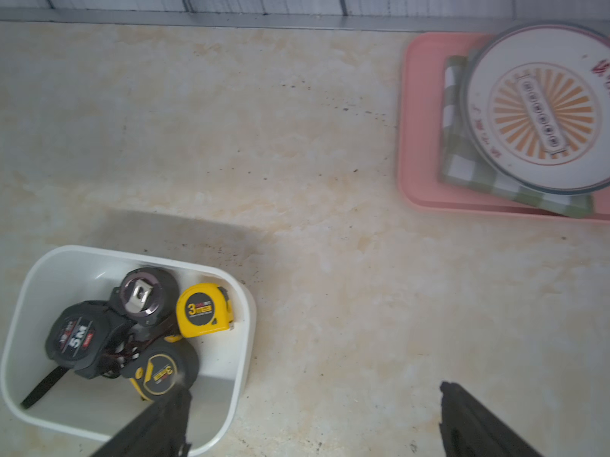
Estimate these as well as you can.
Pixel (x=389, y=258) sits 30.0 centimeters from the camera.
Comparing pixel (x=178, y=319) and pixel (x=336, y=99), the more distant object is pixel (x=336, y=99).
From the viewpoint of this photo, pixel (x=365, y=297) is 29.6 centimeters away.
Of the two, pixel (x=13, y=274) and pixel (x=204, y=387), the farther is pixel (x=13, y=274).
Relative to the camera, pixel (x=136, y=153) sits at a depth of 37.0 centimeters.
